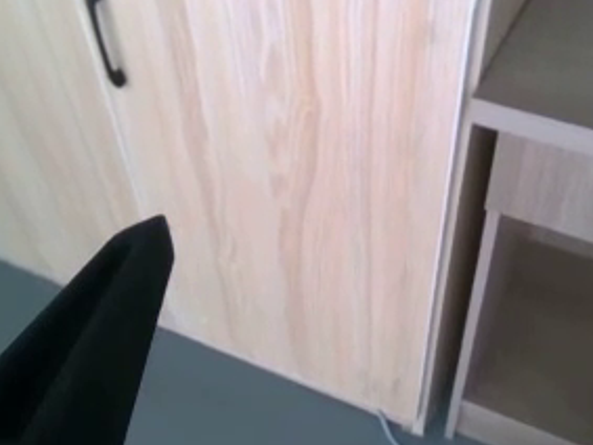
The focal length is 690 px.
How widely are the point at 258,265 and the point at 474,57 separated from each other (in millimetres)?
446

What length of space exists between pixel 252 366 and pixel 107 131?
1.641 feet

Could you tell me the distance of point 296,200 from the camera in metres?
0.822

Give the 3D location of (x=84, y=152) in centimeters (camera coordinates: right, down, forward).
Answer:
(-27.7, -9.0, 95.1)

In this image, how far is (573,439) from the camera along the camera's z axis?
962mm

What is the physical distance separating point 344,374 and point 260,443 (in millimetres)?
197

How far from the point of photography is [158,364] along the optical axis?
3.978 feet

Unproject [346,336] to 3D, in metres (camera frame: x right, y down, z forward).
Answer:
(0.072, 0.164, 0.965)

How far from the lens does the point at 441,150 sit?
26.59 inches

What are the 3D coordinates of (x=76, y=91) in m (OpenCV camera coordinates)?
(-0.263, -0.156, 0.874)

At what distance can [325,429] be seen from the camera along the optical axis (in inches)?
43.81

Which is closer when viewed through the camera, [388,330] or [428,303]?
[428,303]

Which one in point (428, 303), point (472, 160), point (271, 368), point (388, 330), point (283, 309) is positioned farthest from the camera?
point (271, 368)

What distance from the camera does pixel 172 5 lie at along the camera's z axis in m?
0.711

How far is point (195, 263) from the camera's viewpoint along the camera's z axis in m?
1.012

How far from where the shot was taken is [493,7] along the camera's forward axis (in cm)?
59.5

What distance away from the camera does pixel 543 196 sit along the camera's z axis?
667mm

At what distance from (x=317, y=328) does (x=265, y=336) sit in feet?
0.368

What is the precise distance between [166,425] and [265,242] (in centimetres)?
42.6

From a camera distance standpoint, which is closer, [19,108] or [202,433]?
[19,108]

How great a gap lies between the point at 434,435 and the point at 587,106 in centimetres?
65.9

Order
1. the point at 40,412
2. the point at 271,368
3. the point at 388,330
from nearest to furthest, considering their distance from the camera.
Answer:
1. the point at 40,412
2. the point at 388,330
3. the point at 271,368
